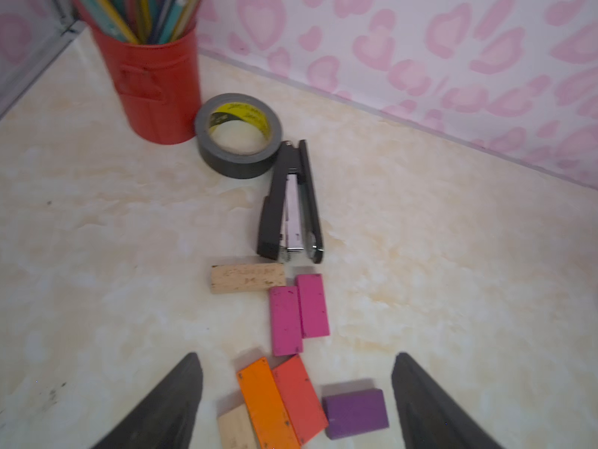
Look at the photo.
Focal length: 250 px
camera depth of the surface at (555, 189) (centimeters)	48.1
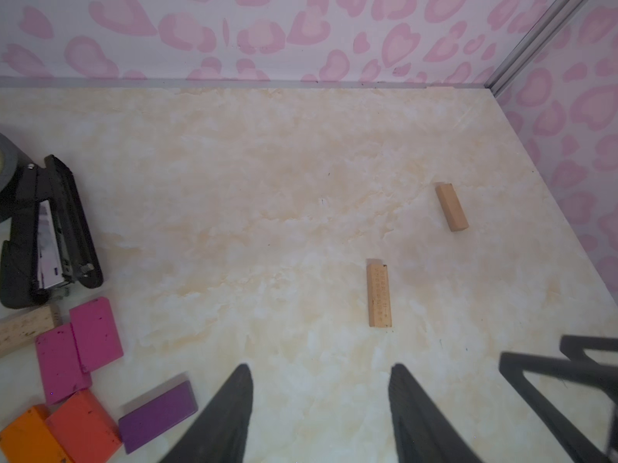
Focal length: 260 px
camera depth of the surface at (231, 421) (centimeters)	7.5
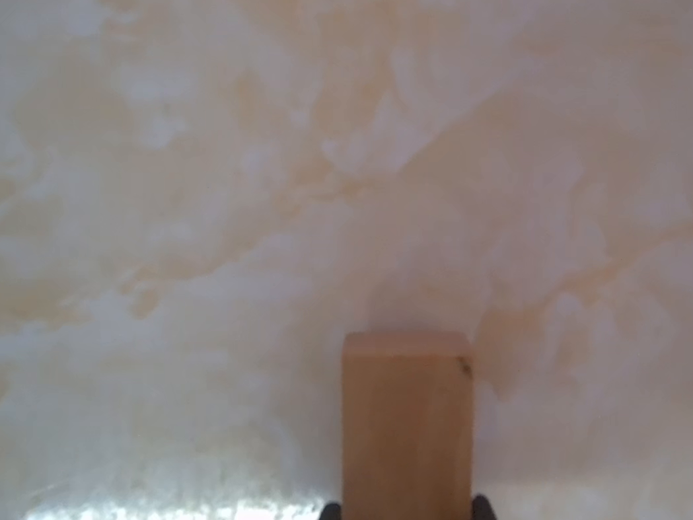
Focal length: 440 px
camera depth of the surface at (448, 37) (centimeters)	8.7
